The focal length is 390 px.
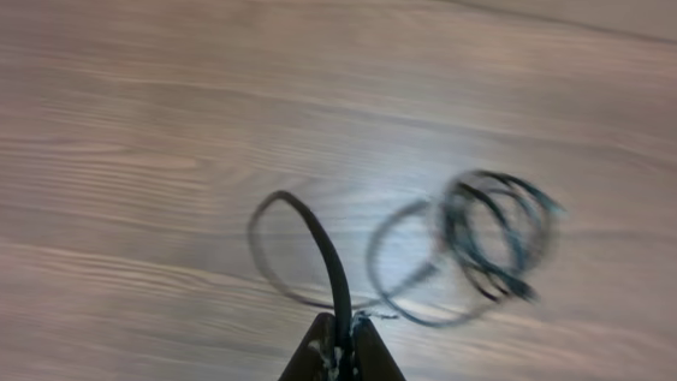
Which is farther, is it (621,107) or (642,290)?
(621,107)

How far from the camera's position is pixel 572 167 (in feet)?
1.554

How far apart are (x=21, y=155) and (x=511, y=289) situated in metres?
0.582

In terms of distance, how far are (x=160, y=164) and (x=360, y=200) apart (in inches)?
9.18

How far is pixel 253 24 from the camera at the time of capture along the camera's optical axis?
1.600 feet

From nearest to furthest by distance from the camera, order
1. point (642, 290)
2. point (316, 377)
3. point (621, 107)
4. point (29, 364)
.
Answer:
1. point (316, 377)
2. point (29, 364)
3. point (642, 290)
4. point (621, 107)

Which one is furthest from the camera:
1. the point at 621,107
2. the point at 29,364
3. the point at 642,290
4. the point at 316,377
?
the point at 621,107

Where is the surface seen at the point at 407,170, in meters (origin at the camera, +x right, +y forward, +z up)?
(0.082, 0.465, 0.024)

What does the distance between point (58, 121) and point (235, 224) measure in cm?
23.6

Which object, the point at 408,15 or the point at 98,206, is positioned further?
the point at 408,15

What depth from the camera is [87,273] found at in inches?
16.97

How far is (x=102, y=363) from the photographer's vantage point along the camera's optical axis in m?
0.417

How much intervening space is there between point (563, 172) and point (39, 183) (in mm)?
614

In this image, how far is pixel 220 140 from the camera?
46.2cm

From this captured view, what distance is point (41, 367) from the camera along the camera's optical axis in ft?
1.359

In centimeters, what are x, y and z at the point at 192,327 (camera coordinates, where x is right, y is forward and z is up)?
(-15.8, 42.7, -15.0)

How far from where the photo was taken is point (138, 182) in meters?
0.449

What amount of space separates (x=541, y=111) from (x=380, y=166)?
21.9 centimetres

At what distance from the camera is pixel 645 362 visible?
439mm

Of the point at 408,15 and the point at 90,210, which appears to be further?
the point at 408,15

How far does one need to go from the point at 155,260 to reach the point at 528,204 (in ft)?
1.436

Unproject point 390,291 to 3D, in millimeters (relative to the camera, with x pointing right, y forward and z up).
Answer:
(59, 441, -115)

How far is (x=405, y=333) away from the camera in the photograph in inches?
17.10
